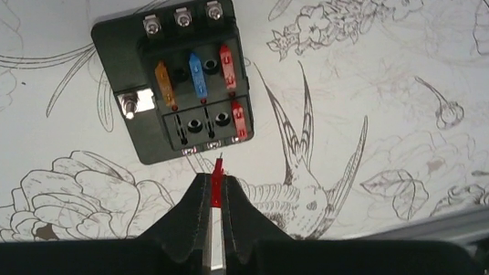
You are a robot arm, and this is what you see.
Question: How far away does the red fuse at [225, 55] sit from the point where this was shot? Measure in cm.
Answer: 16.6 cm.

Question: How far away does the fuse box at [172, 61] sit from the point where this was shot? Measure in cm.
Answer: 17.0 cm.

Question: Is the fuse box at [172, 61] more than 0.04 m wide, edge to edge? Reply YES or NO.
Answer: YES

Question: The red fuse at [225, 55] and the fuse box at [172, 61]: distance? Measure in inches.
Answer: The distance is about 1.0 in.

